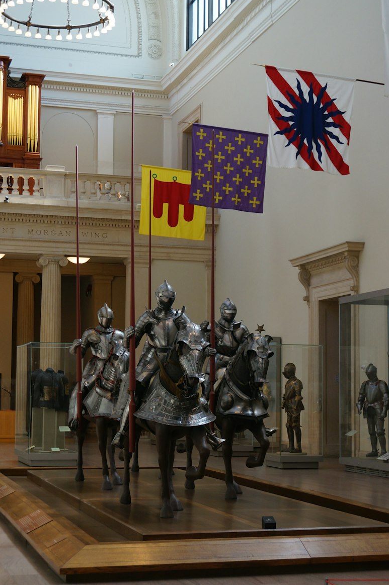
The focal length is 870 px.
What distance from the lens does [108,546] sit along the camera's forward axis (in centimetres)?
587

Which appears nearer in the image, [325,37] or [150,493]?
[150,493]

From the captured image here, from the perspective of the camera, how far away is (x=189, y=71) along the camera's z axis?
72.0ft

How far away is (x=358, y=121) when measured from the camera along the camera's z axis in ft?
45.3

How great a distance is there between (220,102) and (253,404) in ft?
39.3

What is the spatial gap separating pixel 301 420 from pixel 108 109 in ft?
40.8

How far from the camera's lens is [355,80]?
411 inches

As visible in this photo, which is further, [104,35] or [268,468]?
[104,35]

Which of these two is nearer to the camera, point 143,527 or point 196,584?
point 196,584

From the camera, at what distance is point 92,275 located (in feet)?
76.1

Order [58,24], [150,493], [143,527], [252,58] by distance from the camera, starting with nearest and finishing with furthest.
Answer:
[143,527], [150,493], [252,58], [58,24]

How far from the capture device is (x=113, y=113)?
76.7ft

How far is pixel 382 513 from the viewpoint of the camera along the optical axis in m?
7.99

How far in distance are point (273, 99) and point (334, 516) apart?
16.9 feet

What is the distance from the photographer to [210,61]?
20543mm

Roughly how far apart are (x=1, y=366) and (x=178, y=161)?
7.18 metres

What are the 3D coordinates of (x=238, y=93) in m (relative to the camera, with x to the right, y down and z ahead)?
(0.94, -4.28, 18.76)

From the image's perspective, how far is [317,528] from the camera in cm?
679

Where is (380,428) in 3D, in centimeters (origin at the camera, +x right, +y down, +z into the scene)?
(251, 184, 1177)

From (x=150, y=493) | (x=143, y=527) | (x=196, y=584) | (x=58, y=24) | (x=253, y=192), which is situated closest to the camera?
(x=196, y=584)

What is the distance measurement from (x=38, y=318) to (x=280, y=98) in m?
15.8

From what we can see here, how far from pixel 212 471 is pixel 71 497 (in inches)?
127

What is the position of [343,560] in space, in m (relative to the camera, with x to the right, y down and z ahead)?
(1.05, 1.88, 6.10)
